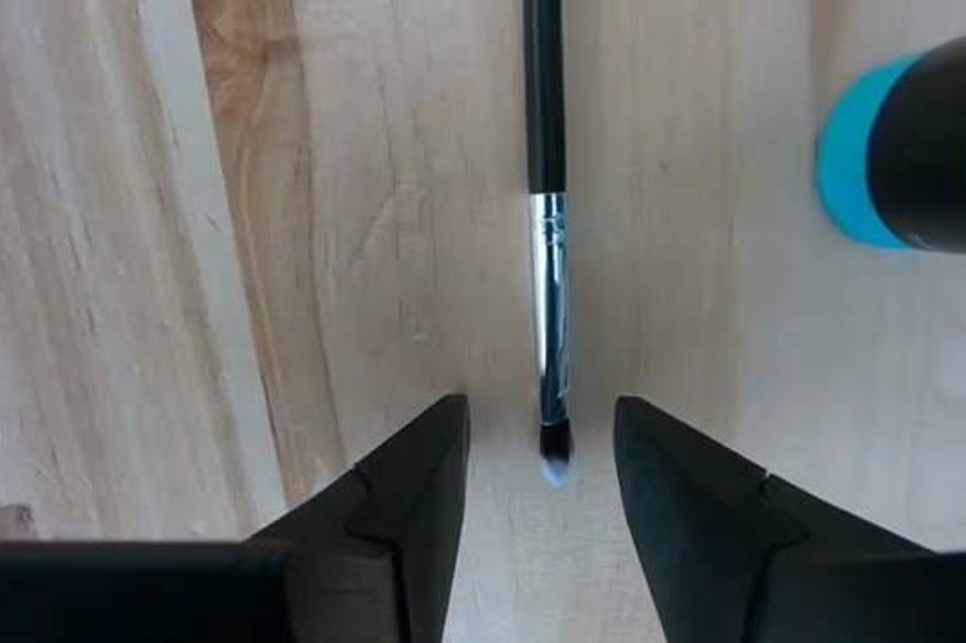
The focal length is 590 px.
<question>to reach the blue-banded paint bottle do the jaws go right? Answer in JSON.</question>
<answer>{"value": true}</answer>
